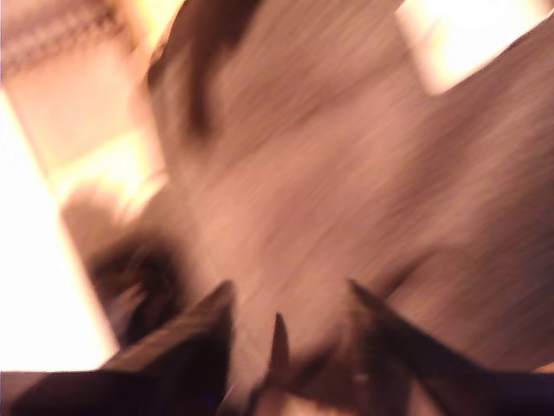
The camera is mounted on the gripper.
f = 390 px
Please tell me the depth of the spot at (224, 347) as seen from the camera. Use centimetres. Roughly 11.3 cm
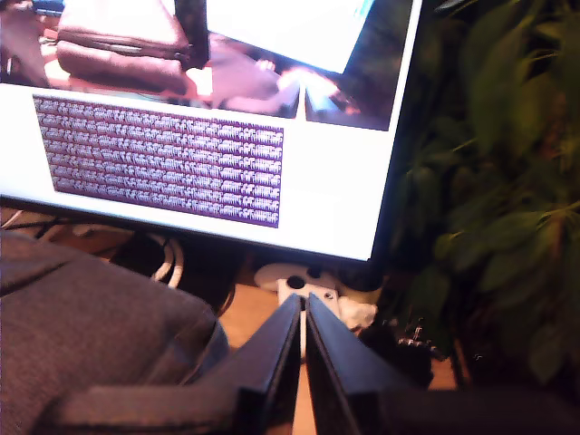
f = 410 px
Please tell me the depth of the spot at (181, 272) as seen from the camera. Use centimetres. Roughly 58.8 cm
